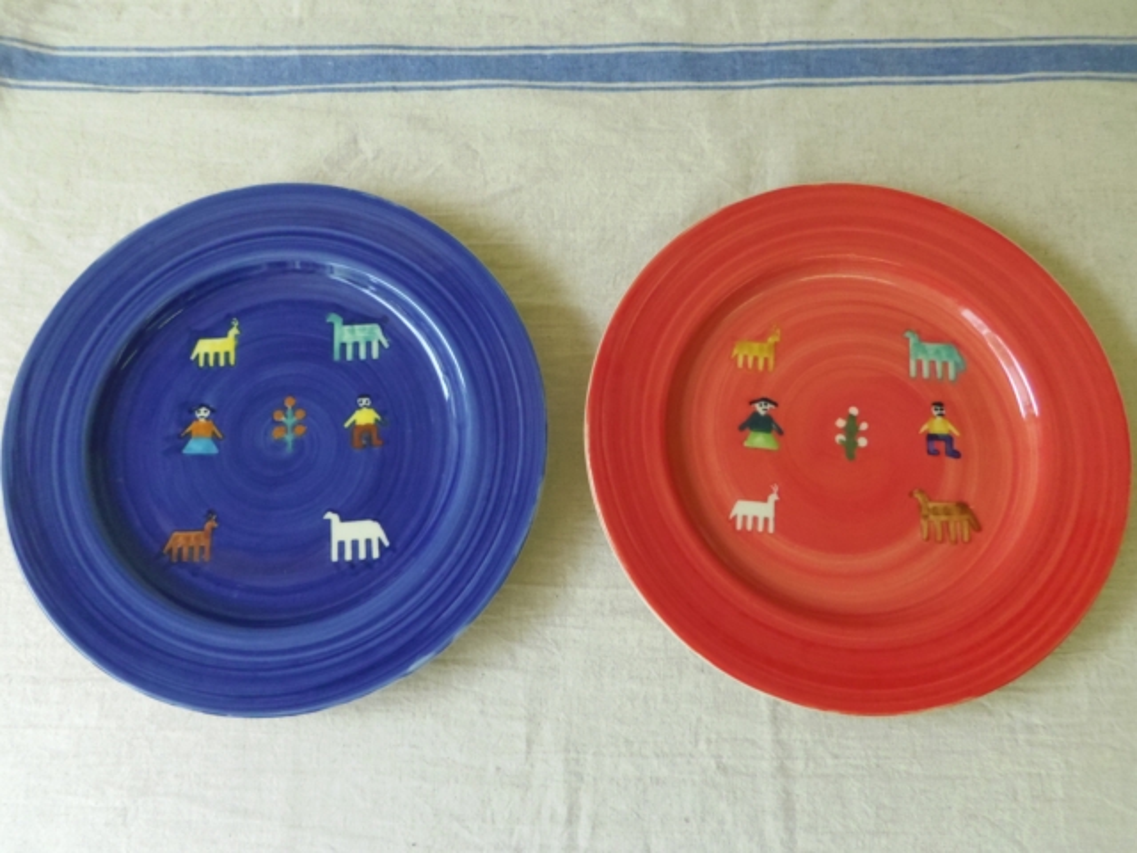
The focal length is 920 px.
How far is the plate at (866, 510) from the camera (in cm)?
46.0
